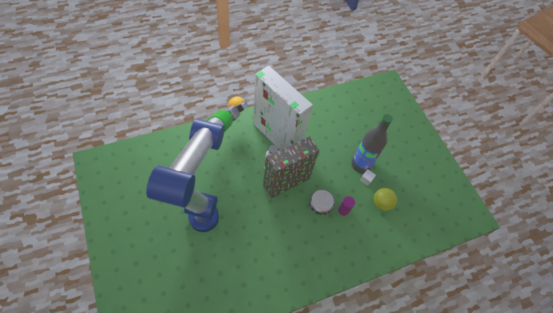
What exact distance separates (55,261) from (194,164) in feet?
4.259

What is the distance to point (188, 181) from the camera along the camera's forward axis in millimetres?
821

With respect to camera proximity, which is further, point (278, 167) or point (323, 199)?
point (323, 199)

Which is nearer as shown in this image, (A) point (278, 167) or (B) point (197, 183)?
(A) point (278, 167)

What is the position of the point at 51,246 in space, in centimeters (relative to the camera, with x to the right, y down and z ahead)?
(-105.9, 42.6, 183.6)

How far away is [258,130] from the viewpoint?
4.893 feet

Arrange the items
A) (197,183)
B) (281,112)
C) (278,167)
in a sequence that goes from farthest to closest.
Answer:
(197,183)
(281,112)
(278,167)

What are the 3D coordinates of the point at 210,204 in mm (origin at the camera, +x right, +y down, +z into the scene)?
(-198, 143, 1163)

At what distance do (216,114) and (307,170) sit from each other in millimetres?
358

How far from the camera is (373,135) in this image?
1.257 metres

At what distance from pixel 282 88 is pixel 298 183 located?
13.76 inches

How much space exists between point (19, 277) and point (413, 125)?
1.846 meters

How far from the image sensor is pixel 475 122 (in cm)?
240.1

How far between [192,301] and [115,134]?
51.34 inches

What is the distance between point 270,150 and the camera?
1.295 meters

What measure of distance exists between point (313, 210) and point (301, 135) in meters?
0.261

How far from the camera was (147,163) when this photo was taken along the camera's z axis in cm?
138.5

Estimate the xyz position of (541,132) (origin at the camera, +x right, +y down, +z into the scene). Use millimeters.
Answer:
(1637, -147, 2405)

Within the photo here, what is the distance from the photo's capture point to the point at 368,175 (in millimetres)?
1392

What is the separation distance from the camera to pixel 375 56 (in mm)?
2610

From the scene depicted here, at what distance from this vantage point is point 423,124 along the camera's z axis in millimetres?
1567

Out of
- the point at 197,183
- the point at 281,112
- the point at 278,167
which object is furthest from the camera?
the point at 197,183
